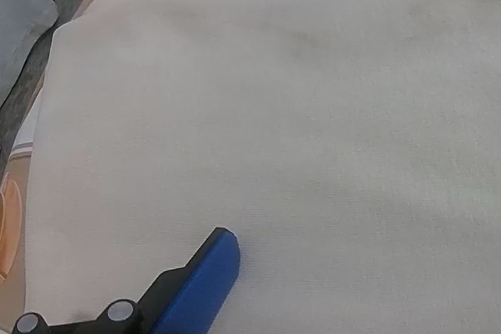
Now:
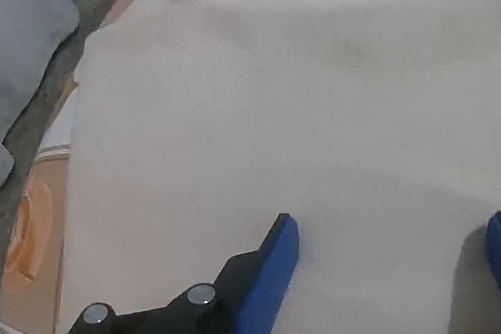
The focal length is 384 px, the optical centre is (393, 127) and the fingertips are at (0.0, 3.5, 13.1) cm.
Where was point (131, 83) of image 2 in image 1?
[87, 79]
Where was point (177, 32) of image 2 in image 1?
[134, 26]
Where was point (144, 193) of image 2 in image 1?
[93, 195]
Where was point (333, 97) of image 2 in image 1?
[284, 90]
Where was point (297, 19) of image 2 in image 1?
[253, 3]
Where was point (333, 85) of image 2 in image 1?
[284, 76]
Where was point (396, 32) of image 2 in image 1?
[354, 15]
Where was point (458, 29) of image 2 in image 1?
[426, 13]
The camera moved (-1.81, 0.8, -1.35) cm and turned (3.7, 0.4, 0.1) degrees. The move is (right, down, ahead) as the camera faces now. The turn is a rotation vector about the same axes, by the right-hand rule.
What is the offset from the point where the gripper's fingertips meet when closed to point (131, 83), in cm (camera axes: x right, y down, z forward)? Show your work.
In image 1: (87, 79)
Lens distortion: too large to triangulate
Estimated depth ≈ 14.3 cm
Right of the camera ≈ -11.8 cm
Down from the camera ≈ -1.9 cm
From the fingertips = (right, down, depth) - fingertips = (-11.8, -1.9, 14.3) - (0.0, 3.5, 13.1) = (-11.8, -5.4, 1.2) cm
Would the fingertips close on that exact spot? no
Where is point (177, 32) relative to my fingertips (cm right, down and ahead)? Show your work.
In image 1: (134, 26)
Lens distortion: too large to triangulate
Estimated depth ≈ 16.1 cm
Right of the camera ≈ -10.4 cm
Down from the camera ≈ -4.6 cm
From the fingertips = (right, down, depth) - fingertips = (-10.4, -4.6, 16.1) - (0.0, 3.5, 13.1) = (-10.4, -8.1, 3.0) cm
Would the fingertips close on that exact spot? no
